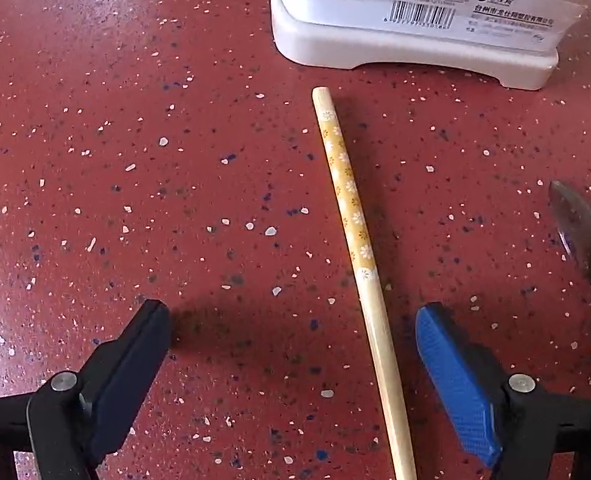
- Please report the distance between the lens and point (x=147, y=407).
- 11.1cm
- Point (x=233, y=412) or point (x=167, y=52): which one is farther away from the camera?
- Point (x=167, y=52)
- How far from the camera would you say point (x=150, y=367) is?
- 9.5cm
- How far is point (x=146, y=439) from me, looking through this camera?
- 10.7cm
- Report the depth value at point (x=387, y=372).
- 11.1cm
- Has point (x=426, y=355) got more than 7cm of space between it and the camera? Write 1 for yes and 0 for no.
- 1
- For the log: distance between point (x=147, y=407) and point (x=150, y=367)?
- 2.9cm
